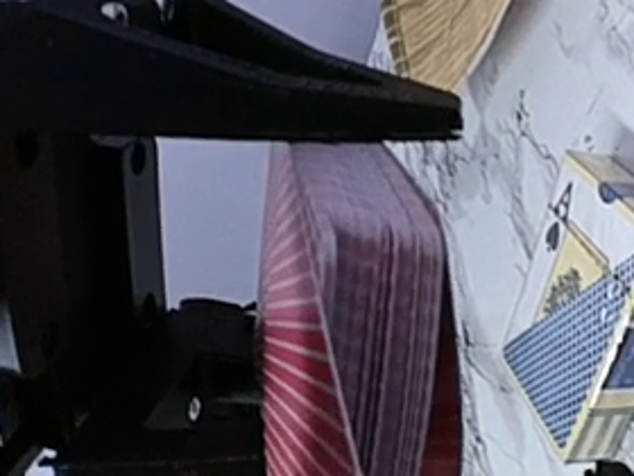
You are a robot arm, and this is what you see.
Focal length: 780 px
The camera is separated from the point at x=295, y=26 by 61.0cm.
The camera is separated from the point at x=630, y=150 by 25.7cm.
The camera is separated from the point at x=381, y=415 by 9.6cm.
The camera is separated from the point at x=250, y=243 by 74.6cm.
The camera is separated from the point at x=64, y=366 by 16.1cm.
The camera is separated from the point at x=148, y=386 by 17.5cm.
